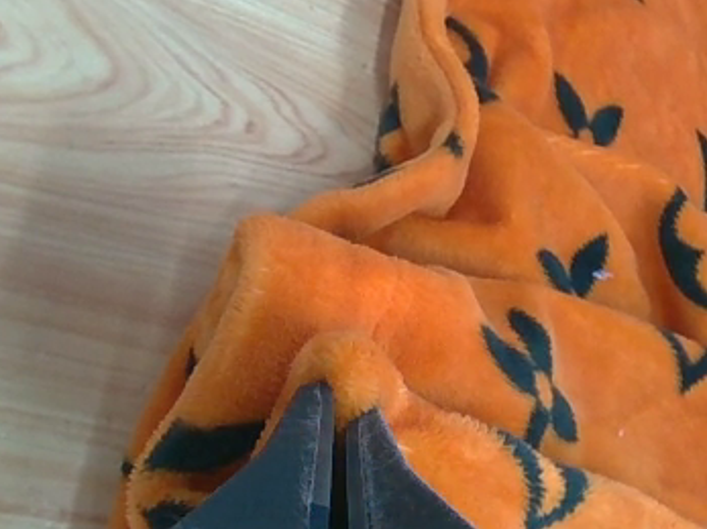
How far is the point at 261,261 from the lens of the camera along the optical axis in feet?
0.509

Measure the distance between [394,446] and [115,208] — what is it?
0.144 meters

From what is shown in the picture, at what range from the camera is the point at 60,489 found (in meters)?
0.210

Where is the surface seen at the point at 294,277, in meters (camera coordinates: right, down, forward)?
(-0.012, 0.003, 0.158)

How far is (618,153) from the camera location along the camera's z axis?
29.8cm

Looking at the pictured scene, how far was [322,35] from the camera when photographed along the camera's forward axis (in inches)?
10.80

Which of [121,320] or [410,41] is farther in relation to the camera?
[410,41]

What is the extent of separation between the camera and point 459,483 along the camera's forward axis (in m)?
0.156

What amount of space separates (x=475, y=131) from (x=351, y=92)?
0.170 feet

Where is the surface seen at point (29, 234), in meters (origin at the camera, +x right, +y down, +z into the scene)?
(-0.089, -0.008, 0.217)

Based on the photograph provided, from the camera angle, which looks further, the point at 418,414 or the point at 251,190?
the point at 251,190

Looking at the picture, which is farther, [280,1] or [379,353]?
[280,1]

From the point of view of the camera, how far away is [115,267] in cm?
22.7

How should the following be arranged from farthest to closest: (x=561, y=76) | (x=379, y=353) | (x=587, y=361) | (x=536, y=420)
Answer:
1. (x=561, y=76)
2. (x=587, y=361)
3. (x=536, y=420)
4. (x=379, y=353)

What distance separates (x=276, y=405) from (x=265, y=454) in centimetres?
4.1

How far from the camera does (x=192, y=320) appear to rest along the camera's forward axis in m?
0.232

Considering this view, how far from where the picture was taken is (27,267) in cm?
21.5

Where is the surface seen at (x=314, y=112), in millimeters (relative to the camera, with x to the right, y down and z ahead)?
(-13, -50, 268)

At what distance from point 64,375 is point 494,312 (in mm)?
119

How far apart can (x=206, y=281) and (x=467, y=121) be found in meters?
0.093

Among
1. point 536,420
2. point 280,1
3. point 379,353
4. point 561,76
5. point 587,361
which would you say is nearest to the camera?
point 379,353

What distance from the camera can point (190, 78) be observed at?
0.813 feet
